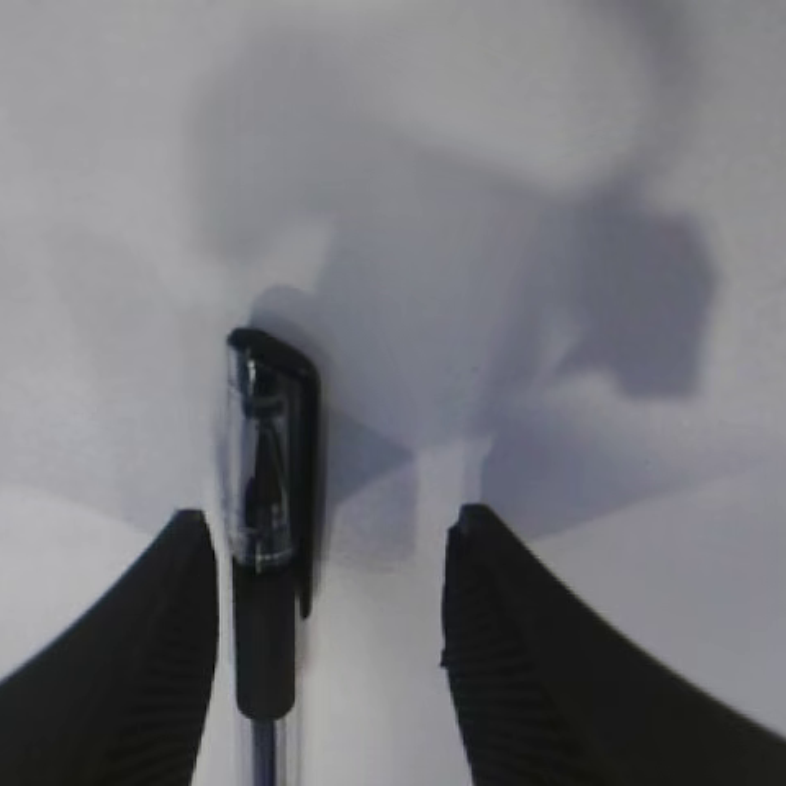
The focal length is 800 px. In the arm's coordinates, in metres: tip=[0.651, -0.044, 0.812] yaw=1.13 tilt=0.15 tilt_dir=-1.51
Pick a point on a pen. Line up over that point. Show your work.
Pen: at (266, 533)
Spot straight below the gripper: (329, 504)
Error right in the picture ≈ -0.010 m
Error up in the picture ≈ -0.002 m
Picture right, in the arm's axes = (cos(yaw), sin(yaw)) = (cos(1.13), sin(1.13)) = (0.427, 0.904)
Picture up, in the arm's axes = (-sin(yaw), cos(yaw)) = (-0.904, 0.427)
Move = error right * picture right + error up * picture up = -0.010 * (0.427, 0.904) + (-0.002) * (-0.904, 0.427) = (-0.002, -0.010) m
Target = tip + move = (0.651, -0.044) + (-0.002, -0.010) = (0.649, -0.054) m
Length of the move = sqrt((-0.002)^2 + (-0.010)^2) = 0.010 m
Lined up before the move (within 0.02 m)? 0.010 < 0.02, so yes
